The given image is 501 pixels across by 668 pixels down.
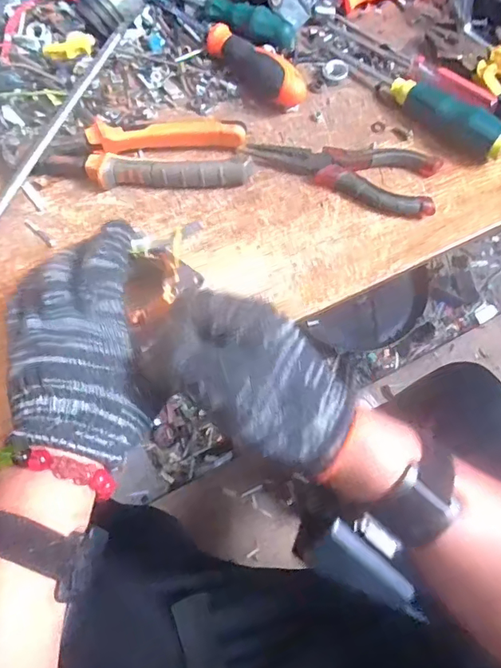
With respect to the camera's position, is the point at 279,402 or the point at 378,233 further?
the point at 378,233

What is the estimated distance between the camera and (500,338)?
1.103m

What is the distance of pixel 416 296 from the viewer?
110.2cm

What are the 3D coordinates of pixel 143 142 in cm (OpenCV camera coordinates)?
(-8.8, -15.8, 39.7)

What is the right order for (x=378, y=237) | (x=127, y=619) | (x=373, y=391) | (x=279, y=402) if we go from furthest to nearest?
(x=373, y=391)
(x=127, y=619)
(x=378, y=237)
(x=279, y=402)

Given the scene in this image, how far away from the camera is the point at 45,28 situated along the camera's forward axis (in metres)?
0.451

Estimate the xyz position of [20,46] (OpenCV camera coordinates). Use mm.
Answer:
(-208, -260, 435)

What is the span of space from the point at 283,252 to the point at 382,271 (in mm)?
78

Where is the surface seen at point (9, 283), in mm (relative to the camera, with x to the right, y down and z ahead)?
(-185, -39, 372)

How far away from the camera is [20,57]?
432 mm

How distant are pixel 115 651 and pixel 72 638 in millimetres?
37

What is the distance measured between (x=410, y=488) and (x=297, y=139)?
295mm

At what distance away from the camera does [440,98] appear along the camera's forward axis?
1.297ft

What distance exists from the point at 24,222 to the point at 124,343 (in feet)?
0.561

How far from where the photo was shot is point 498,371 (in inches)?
42.48

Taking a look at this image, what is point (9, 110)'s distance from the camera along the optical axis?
41.7 centimetres

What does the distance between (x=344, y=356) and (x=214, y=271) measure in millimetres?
732

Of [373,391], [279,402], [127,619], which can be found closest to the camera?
[279,402]

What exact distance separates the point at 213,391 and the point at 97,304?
0.096 meters

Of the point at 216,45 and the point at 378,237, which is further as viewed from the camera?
the point at 216,45

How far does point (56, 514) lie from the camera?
265 mm

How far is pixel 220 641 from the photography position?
1.296 ft

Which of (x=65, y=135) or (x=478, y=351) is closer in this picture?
(x=65, y=135)
